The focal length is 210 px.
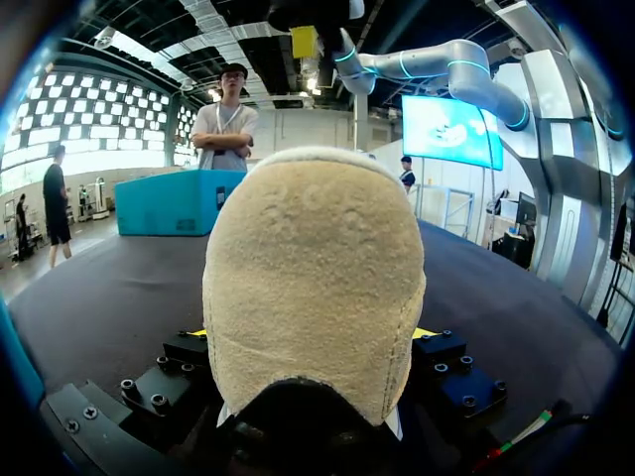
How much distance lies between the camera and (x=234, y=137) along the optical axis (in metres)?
1.08

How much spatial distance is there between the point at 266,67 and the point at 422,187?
4544 mm

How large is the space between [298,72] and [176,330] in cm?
613.9

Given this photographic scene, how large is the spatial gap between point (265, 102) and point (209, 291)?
24.093 ft

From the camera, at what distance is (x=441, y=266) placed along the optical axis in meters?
0.29

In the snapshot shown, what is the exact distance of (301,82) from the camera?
4742 millimetres

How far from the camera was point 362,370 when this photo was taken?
0.153 ft

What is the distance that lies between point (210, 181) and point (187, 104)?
742.3cm

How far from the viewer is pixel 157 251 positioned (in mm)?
297

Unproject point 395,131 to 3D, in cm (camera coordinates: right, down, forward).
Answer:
(242.0, -338.8, 541.1)

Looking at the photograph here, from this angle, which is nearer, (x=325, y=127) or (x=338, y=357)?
(x=338, y=357)

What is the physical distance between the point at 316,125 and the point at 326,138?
0.56 m

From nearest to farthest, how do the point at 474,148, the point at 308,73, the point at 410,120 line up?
the point at 474,148, the point at 410,120, the point at 308,73

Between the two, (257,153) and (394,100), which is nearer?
(394,100)

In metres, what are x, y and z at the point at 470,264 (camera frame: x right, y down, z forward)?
(0.272, 0.038, 0.294)

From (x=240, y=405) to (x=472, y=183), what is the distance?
3.63 meters

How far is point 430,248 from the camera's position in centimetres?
37.2

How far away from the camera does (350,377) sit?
4.6 centimetres

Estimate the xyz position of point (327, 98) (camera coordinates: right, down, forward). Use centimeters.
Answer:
(39.1, -462.5, 558.3)

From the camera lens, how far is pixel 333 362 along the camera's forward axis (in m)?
0.05

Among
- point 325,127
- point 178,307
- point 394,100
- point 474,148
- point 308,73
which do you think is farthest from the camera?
point 325,127

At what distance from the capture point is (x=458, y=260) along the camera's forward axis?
0.31 m

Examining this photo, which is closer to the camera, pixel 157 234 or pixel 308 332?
pixel 308 332
